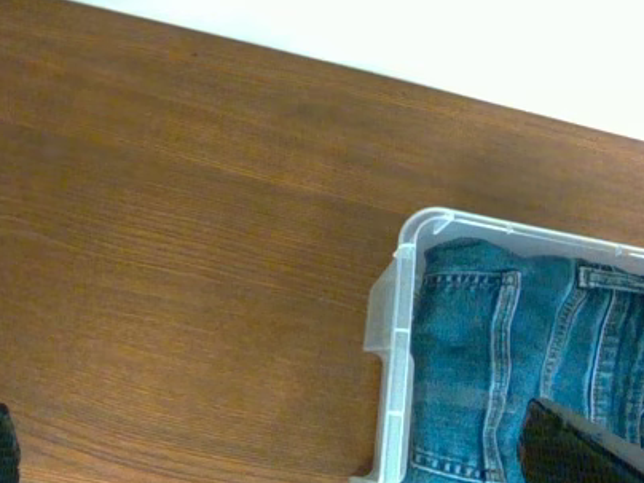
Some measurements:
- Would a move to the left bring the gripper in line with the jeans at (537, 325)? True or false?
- false
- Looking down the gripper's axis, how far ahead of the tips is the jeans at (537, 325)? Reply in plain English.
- 22.3 centimetres.
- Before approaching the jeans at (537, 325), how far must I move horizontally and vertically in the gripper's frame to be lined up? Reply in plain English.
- Shift 18.2 centimetres right and 13.2 centimetres down.
